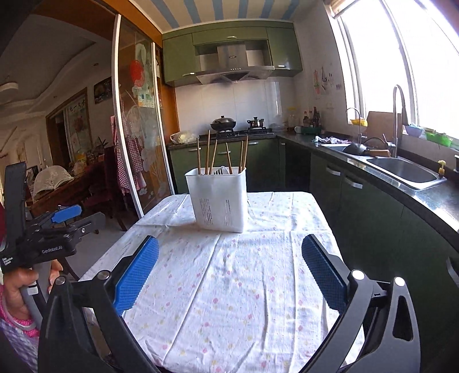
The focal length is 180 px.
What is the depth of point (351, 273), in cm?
6.3
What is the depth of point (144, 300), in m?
0.259
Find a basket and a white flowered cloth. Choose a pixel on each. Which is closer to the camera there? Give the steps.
Basket: at (219, 197), depth ≈ 41.7 cm
White flowered cloth: at (222, 302), depth ≈ 25.7 cm
Comparison: 25.7 < 41.7
Answer: white flowered cloth
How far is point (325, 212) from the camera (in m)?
0.947
